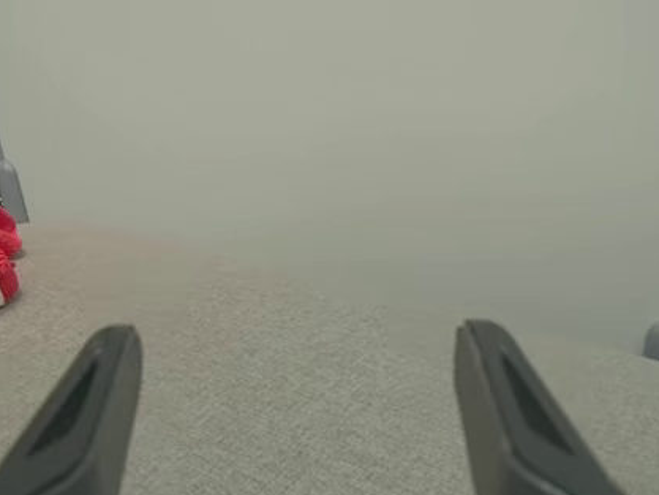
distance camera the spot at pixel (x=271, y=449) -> 31.6cm
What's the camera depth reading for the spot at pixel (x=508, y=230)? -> 70.6cm
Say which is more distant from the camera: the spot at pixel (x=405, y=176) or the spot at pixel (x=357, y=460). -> The spot at pixel (x=405, y=176)
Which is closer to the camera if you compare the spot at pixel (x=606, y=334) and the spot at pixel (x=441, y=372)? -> The spot at pixel (x=441, y=372)
